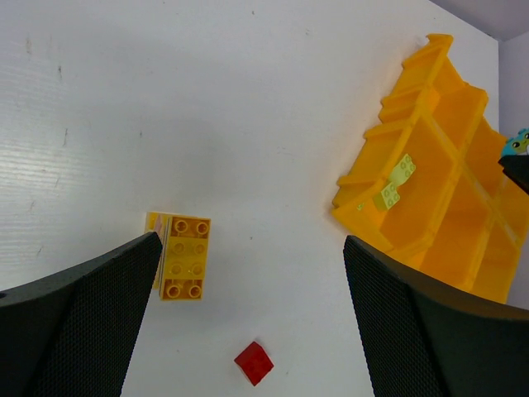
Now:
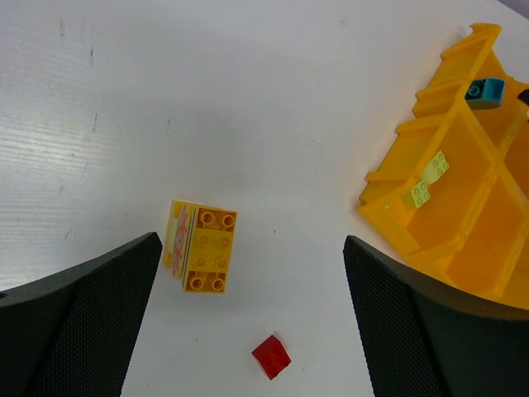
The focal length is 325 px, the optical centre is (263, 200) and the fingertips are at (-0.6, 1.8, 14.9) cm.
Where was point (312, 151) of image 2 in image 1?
[284, 158]
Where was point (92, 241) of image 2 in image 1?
[66, 256]
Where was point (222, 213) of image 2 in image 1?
[196, 221]
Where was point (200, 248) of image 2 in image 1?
[175, 256]
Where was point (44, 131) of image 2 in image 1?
[12, 148]
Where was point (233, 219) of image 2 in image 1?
[207, 226]
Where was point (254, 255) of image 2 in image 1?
[232, 262]
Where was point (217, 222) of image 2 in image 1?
[191, 229]
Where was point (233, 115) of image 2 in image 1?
[204, 125]
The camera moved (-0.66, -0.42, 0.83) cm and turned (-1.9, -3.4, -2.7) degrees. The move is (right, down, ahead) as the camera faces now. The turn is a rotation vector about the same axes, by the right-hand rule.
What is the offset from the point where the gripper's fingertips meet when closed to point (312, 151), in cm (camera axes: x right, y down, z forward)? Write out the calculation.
Same point in image 1: (284, 158)
Lens distortion: small
With the camera's turn undone = (284, 158) rotated by (1.9, 3.4, 2.7) degrees = (306, 148)
Disparity in x = 306 − 312 = -6 px, too small to triangulate
Depth by eye ≈ 39.5 cm
Right of the camera = (x − centre x) × depth ÷ focal length = (312 − 263) × 39.5 ÷ 325 = 6.0 cm
Down from the camera = (y − centre y) × depth ÷ focal length = (151 − 200) × 39.5 ÷ 325 = -6.0 cm
From the fingertips = (right, down, depth) − fingertips = (6.0, -6.0, 39.5) − (-0.6, 1.8, 14.9) = (6.6, -7.8, 24.6) cm
If I closed now, would that point be between the fingertips? no
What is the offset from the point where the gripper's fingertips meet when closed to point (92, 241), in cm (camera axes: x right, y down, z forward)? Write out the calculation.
Same point in image 1: (66, 256)
Lens distortion: small
With the camera's turn undone = (66, 256) rotated by (1.9, 3.4, 2.7) degrees = (90, 235)
Disparity in y = 235 − 241 = -6 px, too small to triangulate
Depth by eye ≈ 29.2 cm
Right of the camera ≈ -15.5 cm
Down from the camera ≈ 3.8 cm
From the fingertips = (right, down, depth) − fingertips = (-15.5, 3.8, 29.2) − (-0.6, 1.8, 14.9) = (-14.9, 2.0, 14.3) cm
If I closed now, would that point be between the fingertips? no
